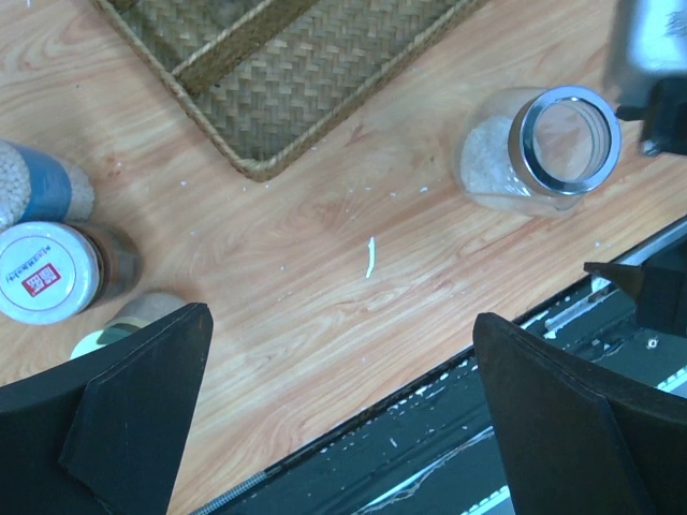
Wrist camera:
Query: Work out how far pixel x=633, y=182 is from the camera's viewpoint. In centimetres, please. A rough figure will do. Leave out the unit.
Result: 41
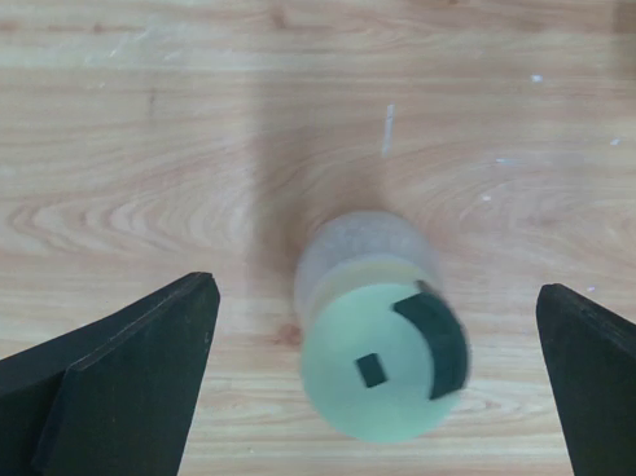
Query: Work out how far pixel x=216, y=29 is from the camera's viewpoint. In centimetres, please. A rough figure will do. Leave out the unit.
Result: 24
